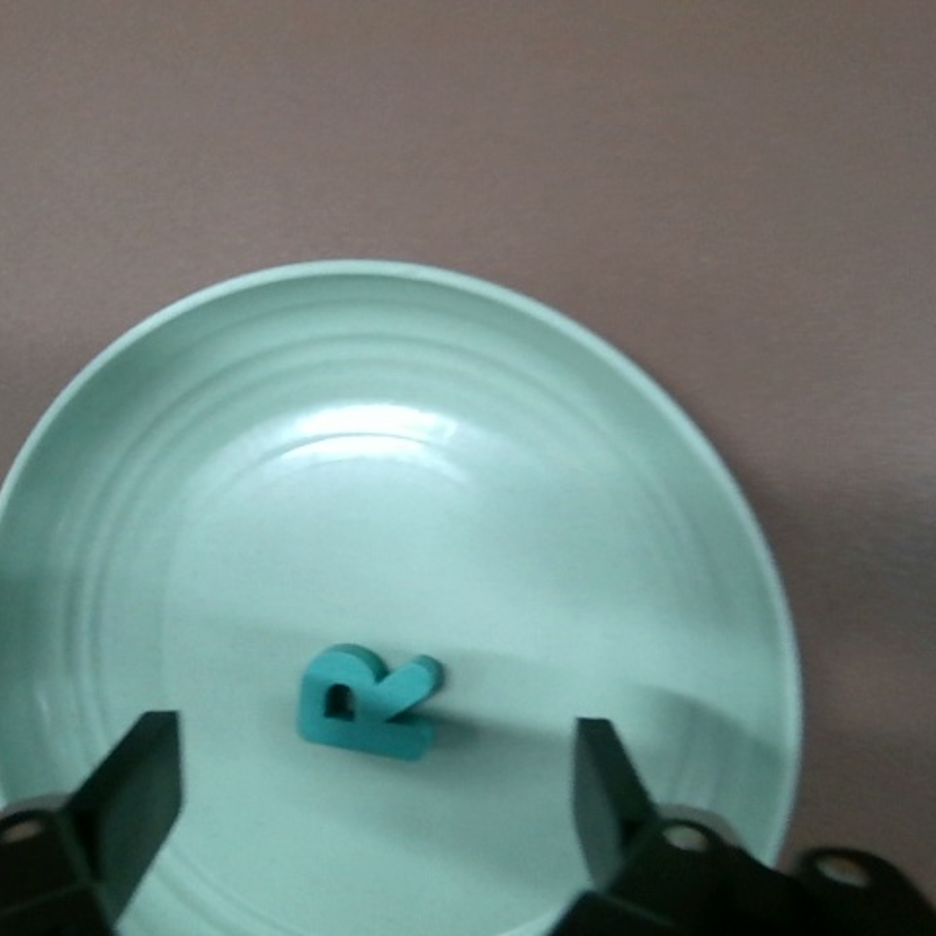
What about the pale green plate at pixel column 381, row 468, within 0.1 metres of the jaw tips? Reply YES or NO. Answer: YES
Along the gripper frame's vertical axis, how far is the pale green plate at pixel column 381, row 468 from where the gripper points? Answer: up: 0.061 metres
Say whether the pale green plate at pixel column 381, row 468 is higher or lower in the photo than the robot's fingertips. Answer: higher
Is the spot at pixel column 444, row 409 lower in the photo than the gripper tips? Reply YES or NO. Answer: NO
